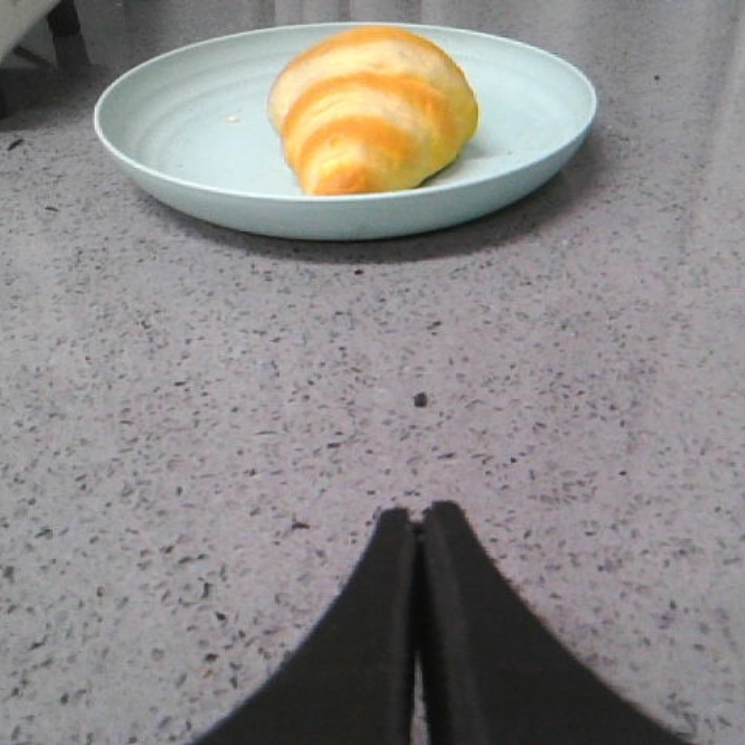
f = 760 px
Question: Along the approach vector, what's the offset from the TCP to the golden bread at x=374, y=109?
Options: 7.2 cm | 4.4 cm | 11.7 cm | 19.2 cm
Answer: 19.2 cm

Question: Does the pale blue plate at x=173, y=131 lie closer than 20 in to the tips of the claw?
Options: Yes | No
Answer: Yes

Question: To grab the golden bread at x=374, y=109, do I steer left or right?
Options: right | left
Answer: left

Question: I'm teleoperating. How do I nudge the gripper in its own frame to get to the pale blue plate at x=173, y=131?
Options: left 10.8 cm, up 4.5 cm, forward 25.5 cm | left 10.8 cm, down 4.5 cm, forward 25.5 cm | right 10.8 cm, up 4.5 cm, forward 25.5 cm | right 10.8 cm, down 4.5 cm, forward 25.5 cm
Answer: left 10.8 cm, up 4.5 cm, forward 25.5 cm

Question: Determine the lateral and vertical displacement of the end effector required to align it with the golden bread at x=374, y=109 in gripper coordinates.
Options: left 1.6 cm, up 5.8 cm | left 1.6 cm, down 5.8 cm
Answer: left 1.6 cm, up 5.8 cm

